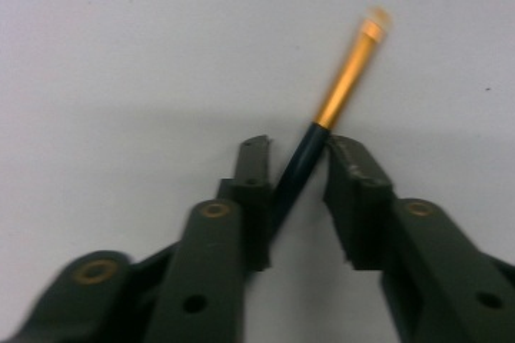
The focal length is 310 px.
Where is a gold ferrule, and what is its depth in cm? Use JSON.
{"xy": [371, 35], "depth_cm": 10.2}
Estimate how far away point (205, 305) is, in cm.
5.2
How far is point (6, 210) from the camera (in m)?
0.110
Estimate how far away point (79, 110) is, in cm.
10.5
